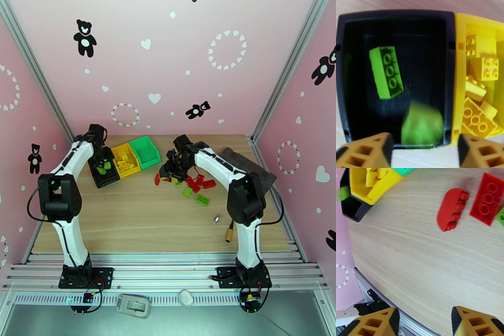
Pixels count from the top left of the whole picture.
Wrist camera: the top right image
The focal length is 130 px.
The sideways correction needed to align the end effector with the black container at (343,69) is 8 centimeters left.
